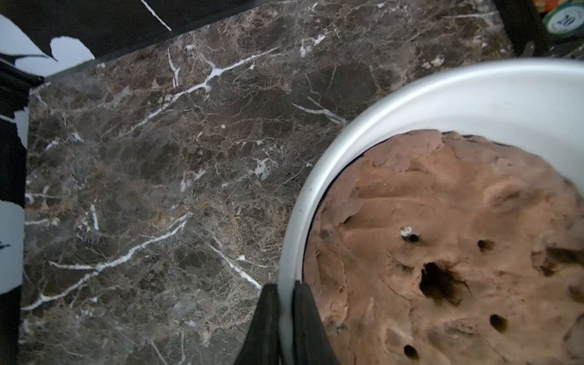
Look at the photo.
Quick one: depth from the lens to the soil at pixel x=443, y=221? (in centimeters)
11.6 centimeters

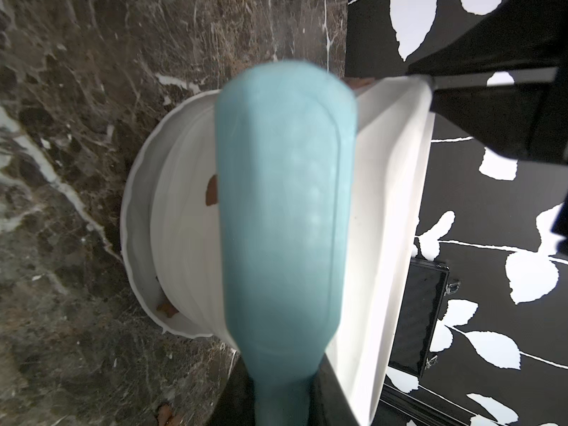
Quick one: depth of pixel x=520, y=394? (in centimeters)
52.7 centimeters

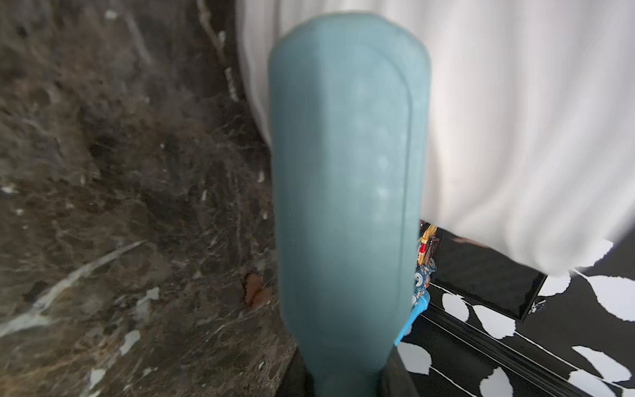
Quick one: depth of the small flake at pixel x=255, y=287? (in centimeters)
22.4 centimeters

